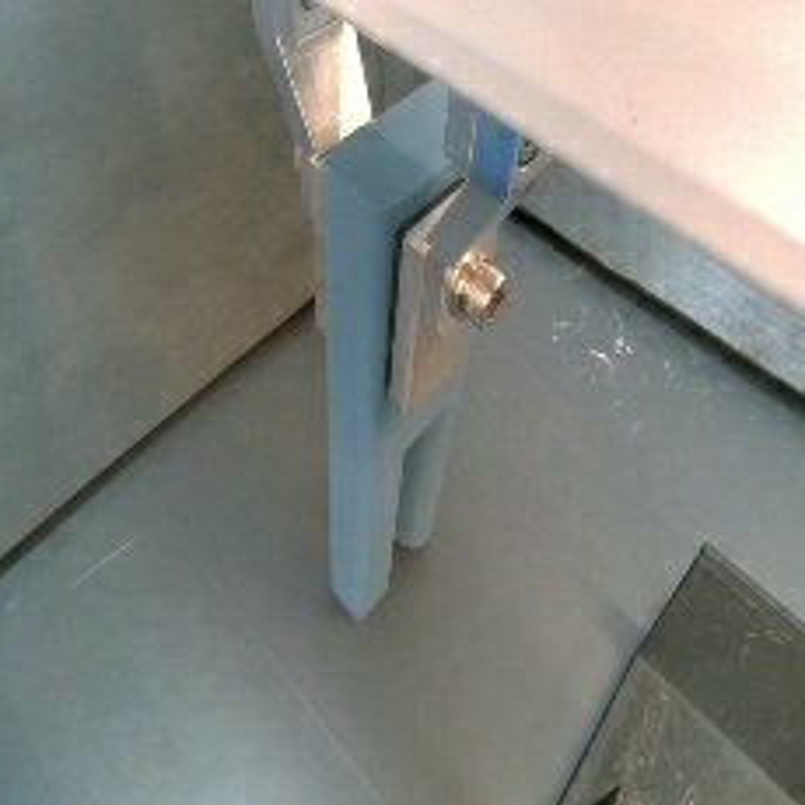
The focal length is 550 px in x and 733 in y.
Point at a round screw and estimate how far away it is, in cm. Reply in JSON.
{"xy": [477, 288], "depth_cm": 10.6}
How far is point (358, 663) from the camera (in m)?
0.219
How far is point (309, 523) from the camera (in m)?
0.248
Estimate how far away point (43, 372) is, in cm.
23.7
